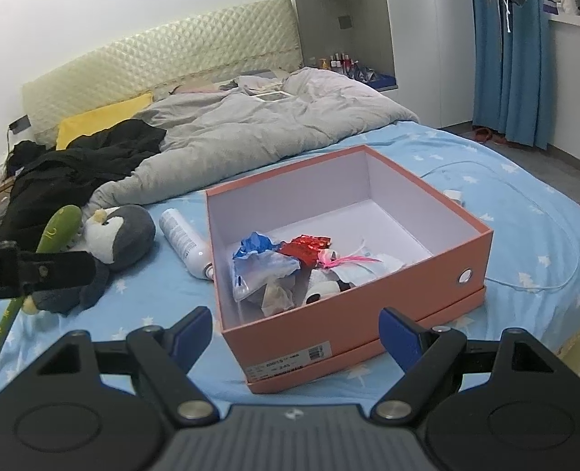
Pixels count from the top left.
how far is point (573, 161) from point (106, 113) in real life
(Unit: feet) Answer: 10 ft
point (107, 259) or point (525, 86) nearer to camera Answer: Point (107, 259)
Compared with point (573, 161), is point (411, 203) closer to the camera? Answer: Yes
